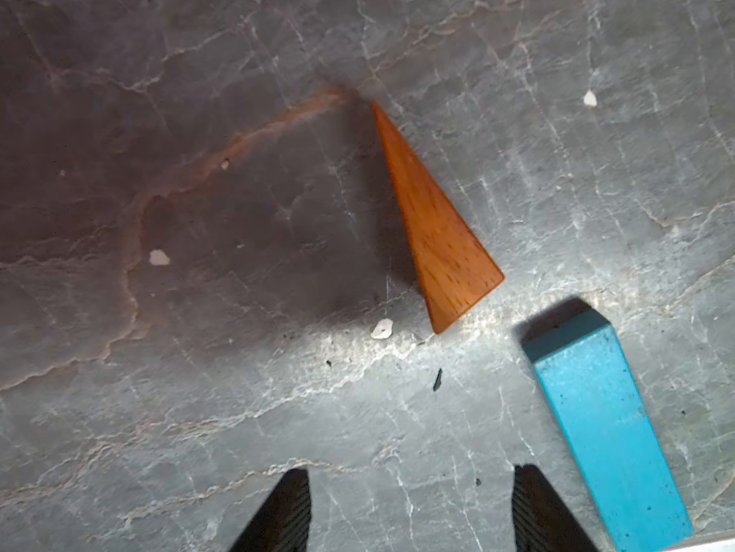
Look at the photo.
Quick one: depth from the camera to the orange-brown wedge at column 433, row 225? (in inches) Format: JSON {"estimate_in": 4.6}
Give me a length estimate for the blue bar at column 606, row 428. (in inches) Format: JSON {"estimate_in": 3.8}
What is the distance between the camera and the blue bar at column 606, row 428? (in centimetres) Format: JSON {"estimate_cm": 15.0}
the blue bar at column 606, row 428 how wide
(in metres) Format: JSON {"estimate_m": 0.029}
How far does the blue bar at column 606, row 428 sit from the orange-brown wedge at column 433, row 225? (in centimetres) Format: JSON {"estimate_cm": 9.6}
